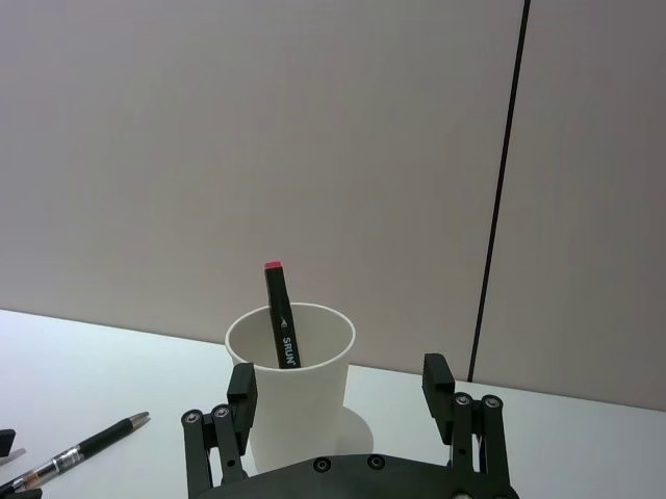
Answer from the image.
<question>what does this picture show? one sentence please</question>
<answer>a black robot gripper is in front of a white cup with a black marker standing in it, on a white table with a pen lying off to the left.</answer>
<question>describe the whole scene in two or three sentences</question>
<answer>a white tabletop sits against a plain greyish-beige wall or panel with a thin black line running down it on the right. a white cup holds a black marker with a red end and white lettering, and a pen with a black grip lies on the table at the lower left. the black fingers of a gripper are open at the bottom of the view, one on each side of the cup.</answer>
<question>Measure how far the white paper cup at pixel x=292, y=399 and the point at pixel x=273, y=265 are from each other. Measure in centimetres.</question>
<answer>about 10.5 cm</answer>
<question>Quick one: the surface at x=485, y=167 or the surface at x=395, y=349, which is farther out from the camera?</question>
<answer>the surface at x=395, y=349</answer>
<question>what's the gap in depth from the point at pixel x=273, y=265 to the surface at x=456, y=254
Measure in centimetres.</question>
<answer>about 6.3 cm</answer>
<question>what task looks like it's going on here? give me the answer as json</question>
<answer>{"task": "putting pens and markers into a cup, or taking them out", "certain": false}</answer>
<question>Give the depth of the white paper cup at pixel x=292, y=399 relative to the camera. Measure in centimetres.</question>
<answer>about 25.4 cm</answer>
